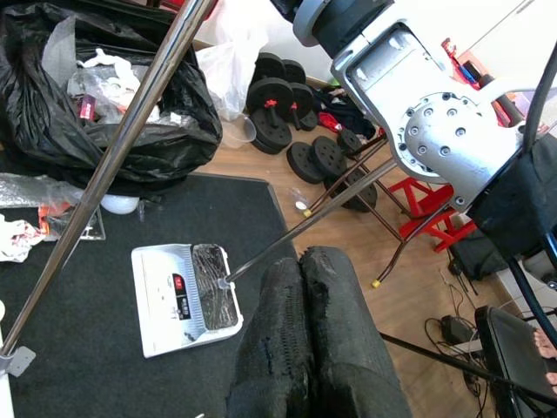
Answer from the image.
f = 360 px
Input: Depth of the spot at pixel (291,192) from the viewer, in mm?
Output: Approximately 1323 mm.
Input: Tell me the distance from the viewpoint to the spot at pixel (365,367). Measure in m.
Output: Approximately 0.061 m.
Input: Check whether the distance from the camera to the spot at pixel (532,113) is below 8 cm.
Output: No.
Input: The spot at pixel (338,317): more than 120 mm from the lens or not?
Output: No.
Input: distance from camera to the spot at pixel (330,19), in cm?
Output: Approximately 24.0 cm.
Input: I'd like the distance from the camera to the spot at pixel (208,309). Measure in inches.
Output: Approximately 31.5 in.
